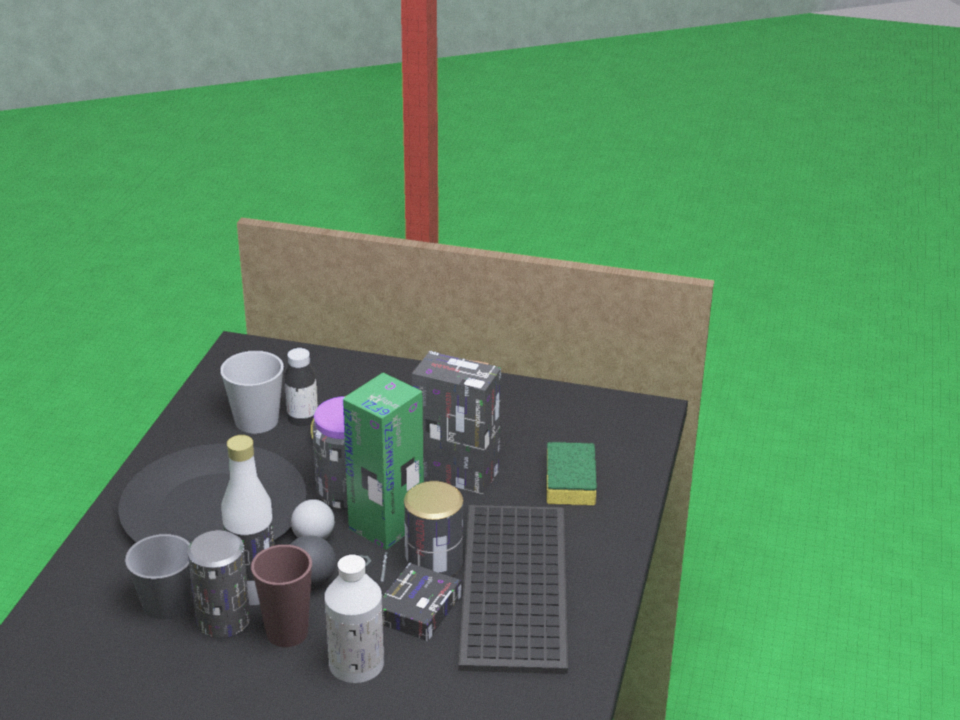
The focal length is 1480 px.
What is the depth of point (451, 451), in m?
2.03
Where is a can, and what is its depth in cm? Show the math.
Pixel: (434, 527)
Edge pixels: (433, 482), (433, 570)
Apparent span = 570 - 482 = 88 px
Physical span ≈ 11.2 cm
Depth = focal length × physical span / apparent span = 1480 × 11.2 / 88 = 188.4 cm
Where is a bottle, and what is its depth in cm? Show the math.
Pixel: (354, 623)
Edge pixels: (326, 620), (381, 618)
Apparent span = √((381 - 326)² + (620 - 618)²) = 55 px
Physical span ≈ 6.3 cm
Depth = focal length × physical span / apparent span = 1480 × 6.3 / 55 = 169.5 cm
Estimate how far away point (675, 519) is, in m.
2.52
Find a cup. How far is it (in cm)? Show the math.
Pixel: (284, 592)
Edge pixels: (281, 545), (281, 646)
Apparent span = 646 - 545 = 101 px
Physical span ≈ 12.2 cm
Depth = focal length × physical span / apparent span = 1480 × 12.2 / 101 = 178.8 cm
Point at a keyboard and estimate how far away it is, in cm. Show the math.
Pixel: (514, 591)
Edge pixels: (463, 588), (565, 590)
Apparent span = √((565 - 463)² + (590 - 588)²) = 102 px
Physical span ≈ 12.9 cm
Depth = focal length × physical span / apparent span = 1480 × 12.9 / 102 = 187.2 cm
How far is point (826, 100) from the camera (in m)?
5.28
